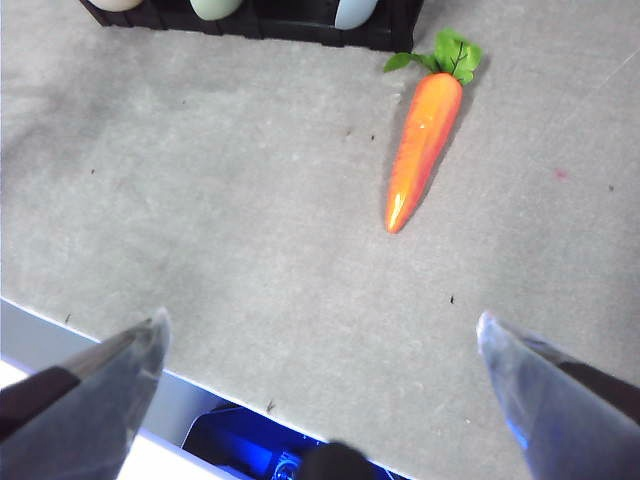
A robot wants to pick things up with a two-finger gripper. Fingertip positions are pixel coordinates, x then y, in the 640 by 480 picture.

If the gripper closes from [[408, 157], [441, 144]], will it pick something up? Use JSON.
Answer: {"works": false, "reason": "too_narrow"}

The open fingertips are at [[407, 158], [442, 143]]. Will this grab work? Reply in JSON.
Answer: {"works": false, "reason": "too_narrow"}

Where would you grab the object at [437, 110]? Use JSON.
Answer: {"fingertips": [[388, 155], [449, 167]]}

